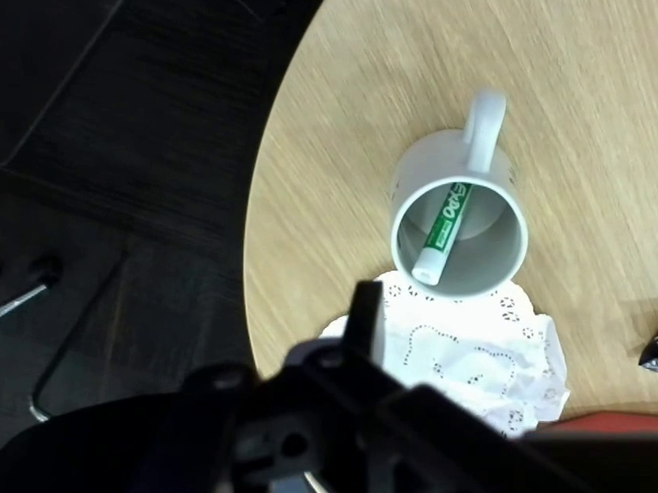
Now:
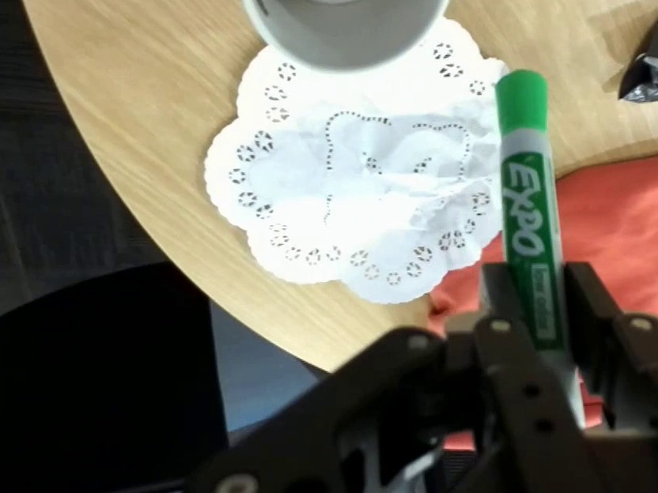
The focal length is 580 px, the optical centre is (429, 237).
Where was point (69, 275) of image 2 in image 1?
[142, 378]
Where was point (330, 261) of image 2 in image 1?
hidden
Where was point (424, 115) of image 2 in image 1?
[484, 342]
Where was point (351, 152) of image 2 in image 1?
[424, 356]
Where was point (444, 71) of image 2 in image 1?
[505, 315]
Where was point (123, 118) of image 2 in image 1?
[276, 295]
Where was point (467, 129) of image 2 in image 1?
[514, 360]
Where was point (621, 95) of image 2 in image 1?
[640, 362]
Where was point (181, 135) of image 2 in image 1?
[309, 315]
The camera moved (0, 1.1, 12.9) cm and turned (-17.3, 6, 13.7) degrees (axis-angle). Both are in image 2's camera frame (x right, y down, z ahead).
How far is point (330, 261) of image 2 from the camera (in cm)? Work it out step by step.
Same point in image 1: hidden, so can't triangulate
Depth: about 44.9 cm
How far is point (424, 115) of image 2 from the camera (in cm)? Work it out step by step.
Same point in image 1: (484, 342)
Lens distortion: small
With the camera's turn undone = (484, 342) rotated by (17.3, -6, -13.7) degrees = (425, 158)
Parallax in y = 158 - 115 = 43 px
Pixels from centre = 158 - 237 = -79 px
Depth = (focal length * move down - pixels from centre * move ahead) / parallax = (580 * 1.1 - (-79) * 12.9) / 43 = (638 - (-1019.1)) / 43 = 1657.1 / 43 = 38.5 cm
